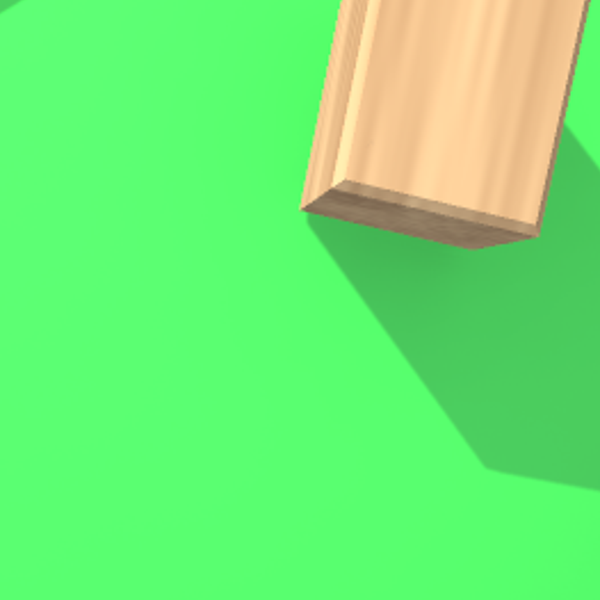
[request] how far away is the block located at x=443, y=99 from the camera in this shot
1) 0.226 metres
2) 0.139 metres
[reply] 2
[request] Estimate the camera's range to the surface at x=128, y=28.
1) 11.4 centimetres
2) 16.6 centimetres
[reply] 2
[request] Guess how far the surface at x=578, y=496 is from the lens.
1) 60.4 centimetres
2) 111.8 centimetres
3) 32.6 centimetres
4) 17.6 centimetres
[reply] 4
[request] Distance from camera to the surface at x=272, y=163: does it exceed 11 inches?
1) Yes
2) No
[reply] 2
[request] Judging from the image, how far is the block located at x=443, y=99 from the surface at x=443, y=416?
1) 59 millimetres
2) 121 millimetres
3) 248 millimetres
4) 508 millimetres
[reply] 1
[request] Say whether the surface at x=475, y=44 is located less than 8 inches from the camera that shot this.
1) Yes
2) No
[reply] 1
